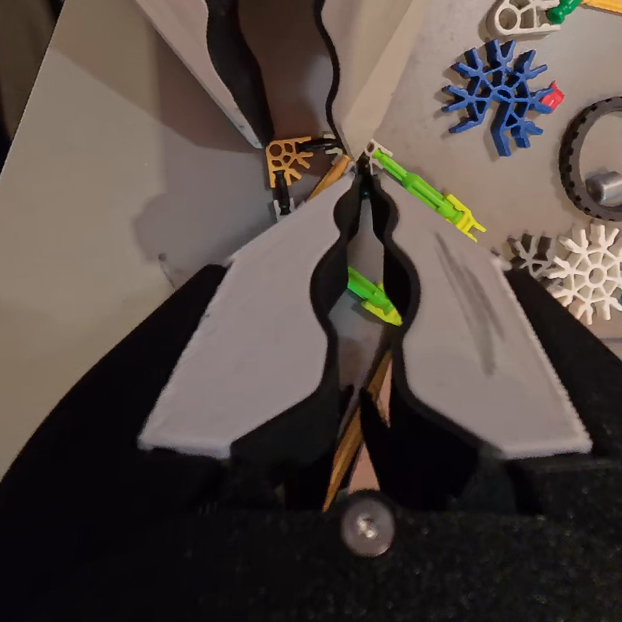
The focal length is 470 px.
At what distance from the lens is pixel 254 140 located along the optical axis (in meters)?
0.13

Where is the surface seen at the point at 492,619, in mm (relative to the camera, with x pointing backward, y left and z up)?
(-49, -18, -29)

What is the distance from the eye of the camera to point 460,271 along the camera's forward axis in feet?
0.30

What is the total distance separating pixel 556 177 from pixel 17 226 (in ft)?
0.58

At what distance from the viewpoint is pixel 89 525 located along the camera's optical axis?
0.06 meters

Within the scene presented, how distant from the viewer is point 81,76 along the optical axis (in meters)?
0.14

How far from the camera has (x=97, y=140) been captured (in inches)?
5.55

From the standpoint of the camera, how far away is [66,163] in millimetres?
143

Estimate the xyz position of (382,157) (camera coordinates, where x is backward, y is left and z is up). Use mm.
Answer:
(-144, -24, 51)

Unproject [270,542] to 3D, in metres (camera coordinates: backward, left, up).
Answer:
(-0.056, 0.003, -0.024)

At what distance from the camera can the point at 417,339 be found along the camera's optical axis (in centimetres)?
8.0

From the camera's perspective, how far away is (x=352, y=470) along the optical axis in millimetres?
181

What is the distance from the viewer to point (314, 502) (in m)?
0.18
